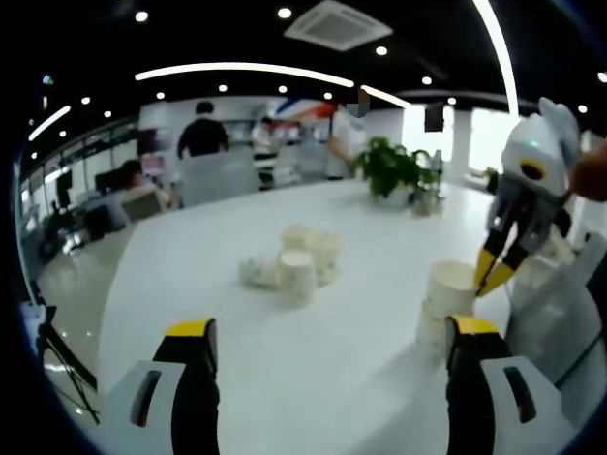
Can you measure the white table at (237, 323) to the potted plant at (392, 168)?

approx. 71.5 centimetres

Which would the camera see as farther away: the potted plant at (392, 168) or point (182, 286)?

the potted plant at (392, 168)

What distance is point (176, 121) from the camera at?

approx. 363.3 centimetres

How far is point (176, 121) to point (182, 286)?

approx. 493.8 centimetres

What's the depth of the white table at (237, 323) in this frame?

approx. 30.1 centimetres

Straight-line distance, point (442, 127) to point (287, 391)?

approx. 223.5 centimetres

